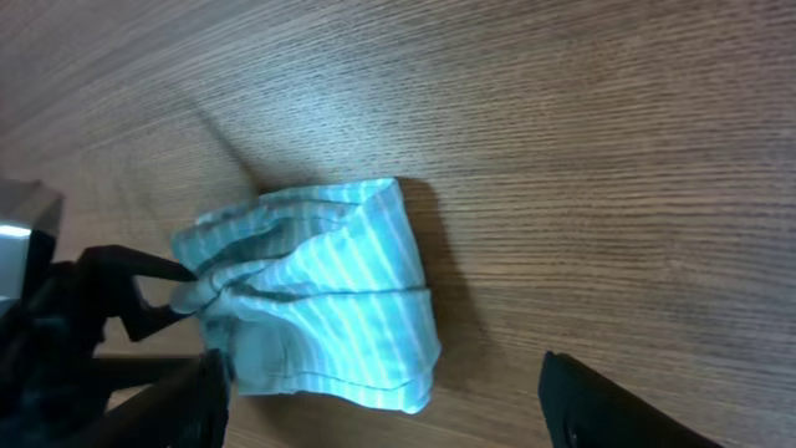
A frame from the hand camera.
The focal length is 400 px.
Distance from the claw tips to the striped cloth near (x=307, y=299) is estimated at 121 mm.
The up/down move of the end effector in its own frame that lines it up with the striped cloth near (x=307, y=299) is 51 mm down.
